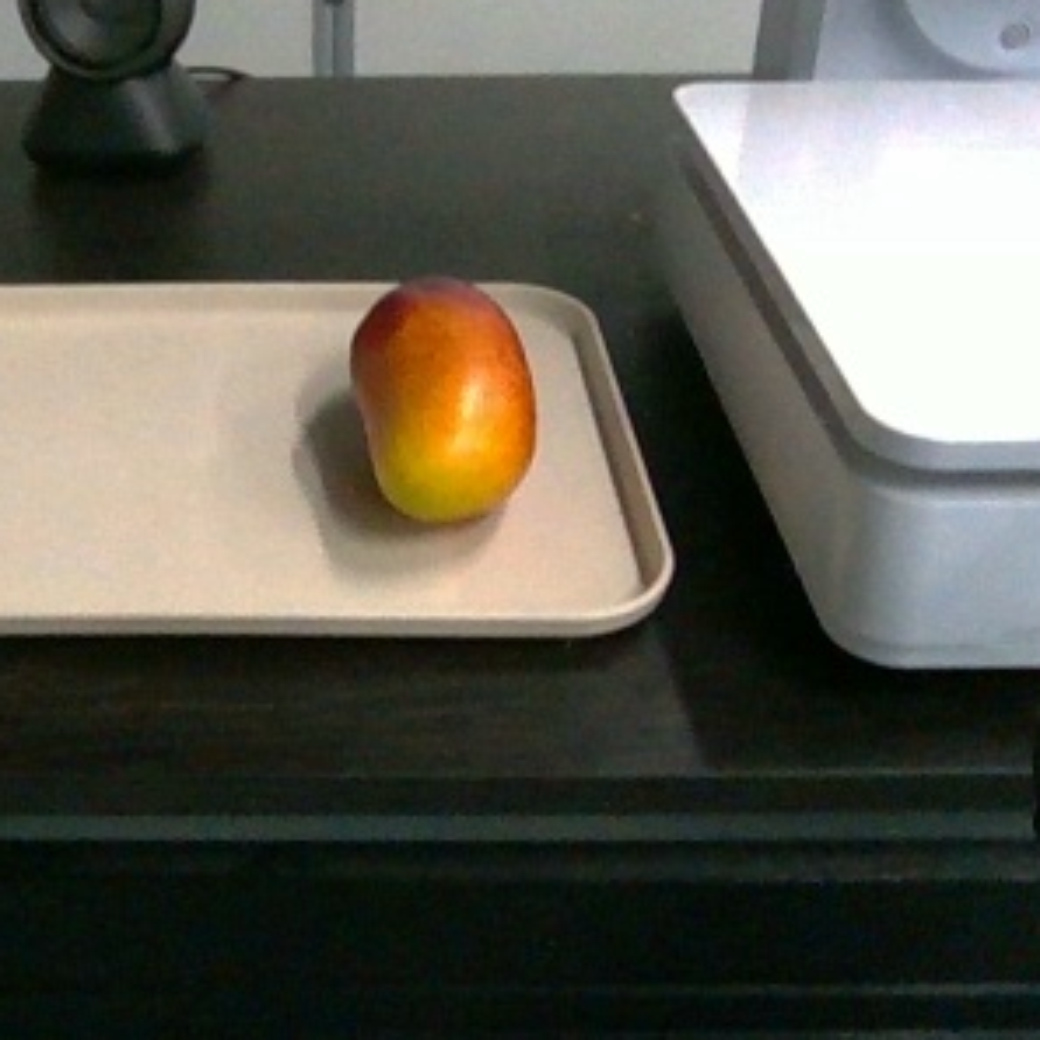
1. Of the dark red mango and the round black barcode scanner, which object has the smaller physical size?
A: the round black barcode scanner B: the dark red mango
B: the dark red mango
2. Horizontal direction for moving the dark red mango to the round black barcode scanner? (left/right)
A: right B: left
B: left
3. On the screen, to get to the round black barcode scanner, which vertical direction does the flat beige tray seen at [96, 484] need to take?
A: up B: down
A: up
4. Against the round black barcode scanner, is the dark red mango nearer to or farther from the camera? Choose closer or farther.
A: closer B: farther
A: closer
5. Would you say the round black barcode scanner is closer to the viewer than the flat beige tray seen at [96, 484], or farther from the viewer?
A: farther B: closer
A: farther
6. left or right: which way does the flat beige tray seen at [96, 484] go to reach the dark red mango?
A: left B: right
B: right
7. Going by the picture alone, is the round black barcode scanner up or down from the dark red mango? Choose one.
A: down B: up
B: up
